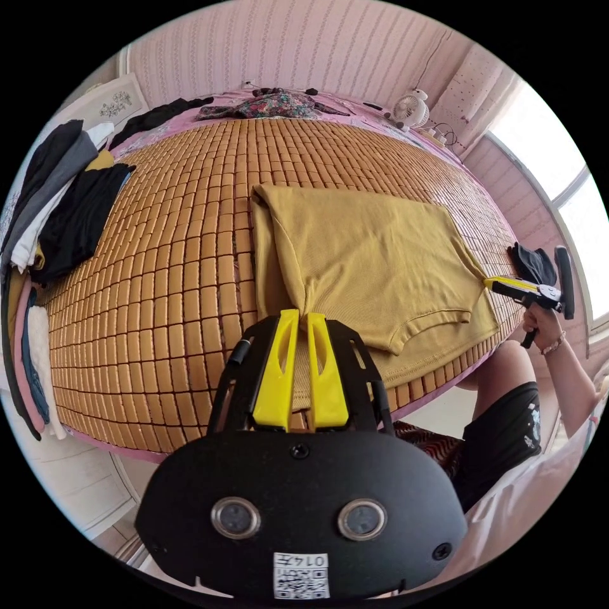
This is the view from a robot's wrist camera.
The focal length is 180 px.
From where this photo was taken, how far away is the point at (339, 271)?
24.2 cm
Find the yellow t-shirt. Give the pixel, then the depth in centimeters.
(368, 260), 25.7 cm
